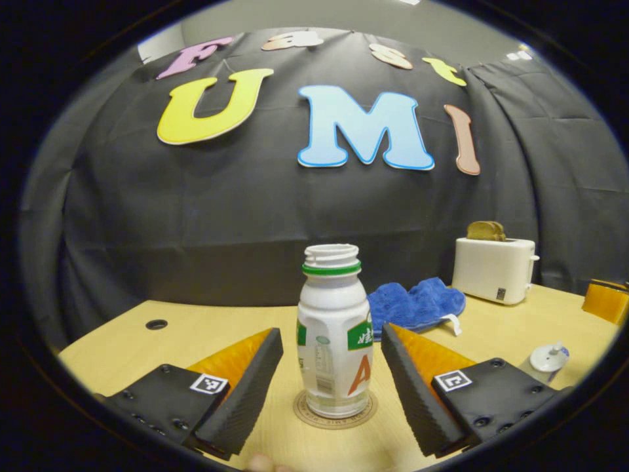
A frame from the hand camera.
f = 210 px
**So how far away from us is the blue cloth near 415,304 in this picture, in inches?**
Roughly 14.7 in

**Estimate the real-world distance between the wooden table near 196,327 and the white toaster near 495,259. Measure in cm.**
Roughly 70.7 cm

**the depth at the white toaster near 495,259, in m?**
Roughly 0.349 m

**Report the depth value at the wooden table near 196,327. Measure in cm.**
Roughly 37.4 cm

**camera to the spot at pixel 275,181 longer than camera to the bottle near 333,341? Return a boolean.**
True

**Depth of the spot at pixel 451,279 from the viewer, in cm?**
Roughly 50.1 cm

